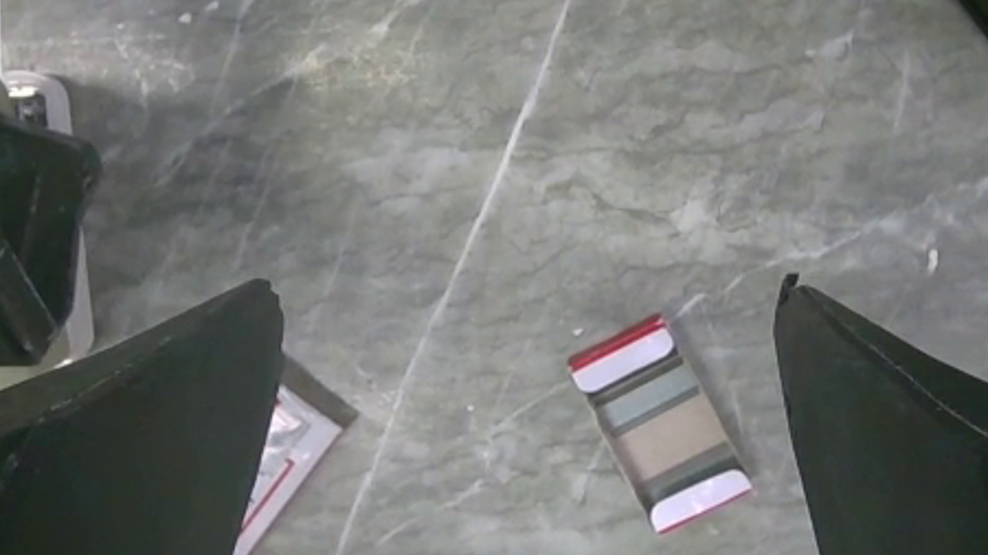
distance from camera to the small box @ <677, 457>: 30.8 centimeters
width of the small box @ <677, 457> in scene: 3.9 centimeters
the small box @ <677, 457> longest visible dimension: 7.0 centimeters
